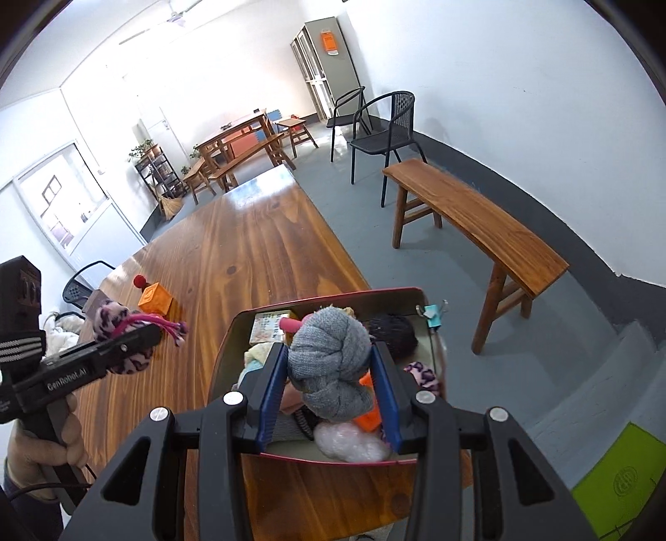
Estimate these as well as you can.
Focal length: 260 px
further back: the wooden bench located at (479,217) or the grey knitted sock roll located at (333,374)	wooden bench
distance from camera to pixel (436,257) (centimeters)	132.3
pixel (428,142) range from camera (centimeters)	187.5
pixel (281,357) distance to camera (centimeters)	10.4
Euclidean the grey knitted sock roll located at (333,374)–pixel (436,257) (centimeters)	137.2
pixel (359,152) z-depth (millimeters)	2508
